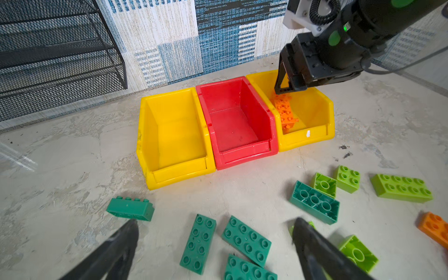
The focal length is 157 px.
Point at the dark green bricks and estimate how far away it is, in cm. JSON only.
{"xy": [198, 242], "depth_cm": 22.1}
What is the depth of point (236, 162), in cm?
28.3
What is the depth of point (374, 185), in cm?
27.1
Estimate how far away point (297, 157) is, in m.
0.319
